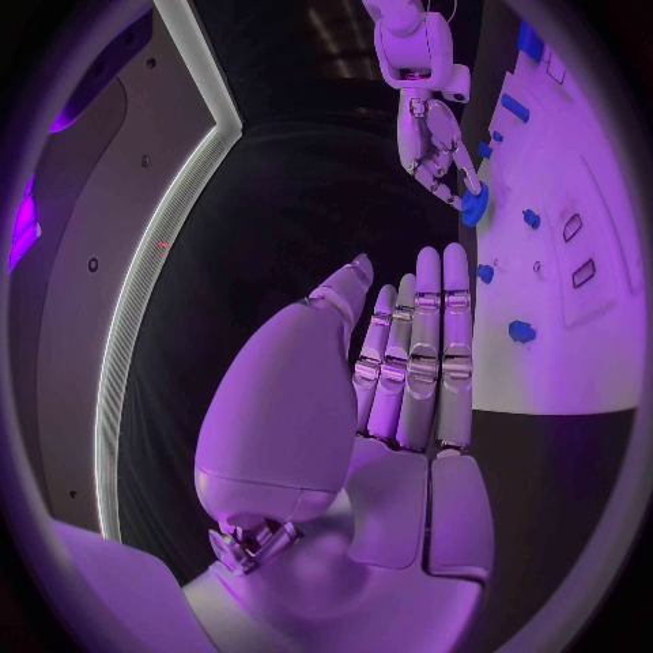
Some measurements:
### Which is the more distant of the spot at [346, 202] and the spot at [223, 344]?
The spot at [346, 202].

### Not the pixel distance, the real one: how far is the spot at [230, 343] from the spot at [223, 344] (cm)?
About 3.1 cm.

### Give the depth of the spot at [222, 271] relative to the camera. (in cm)
About 68.9 cm.

### which of the spot at [195, 181] and the spot at [230, 343] does the camera see from farther away
The spot at [195, 181].

